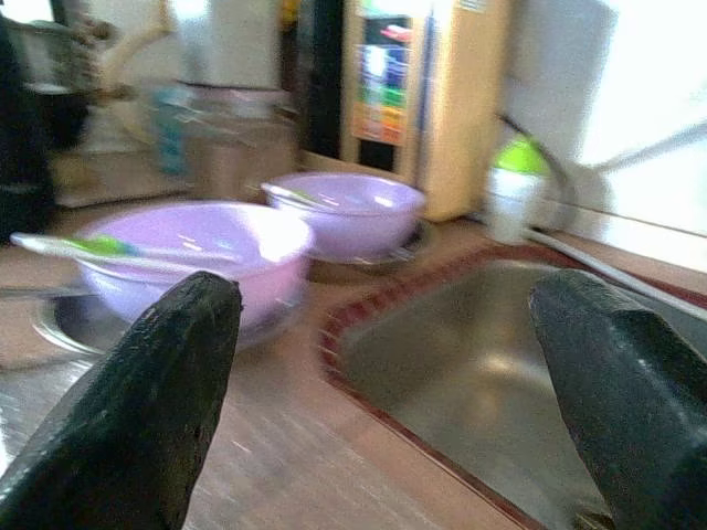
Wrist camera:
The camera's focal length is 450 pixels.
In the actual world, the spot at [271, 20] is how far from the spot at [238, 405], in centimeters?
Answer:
approximately 43.5 centimeters
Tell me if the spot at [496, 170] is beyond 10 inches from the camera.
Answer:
yes
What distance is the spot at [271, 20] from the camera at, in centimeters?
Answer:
approximately 50.0 centimeters
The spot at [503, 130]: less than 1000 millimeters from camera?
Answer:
yes
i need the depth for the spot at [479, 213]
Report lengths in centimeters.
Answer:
approximately 56.6 centimeters
